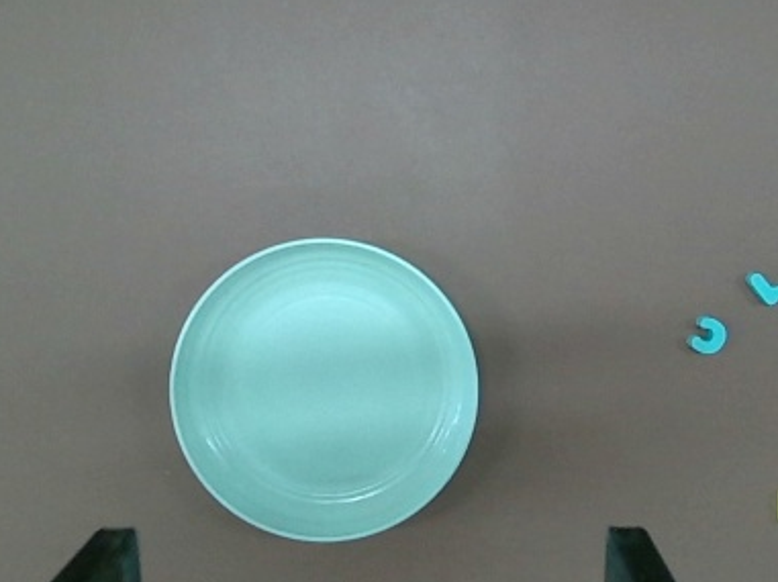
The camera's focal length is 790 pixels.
Across, is the green plate bigger than 30 cm? -> No.
Checking: how far is the green plate from my camera right now? Tell me briefly. -> Its depth is about 53.0 cm.
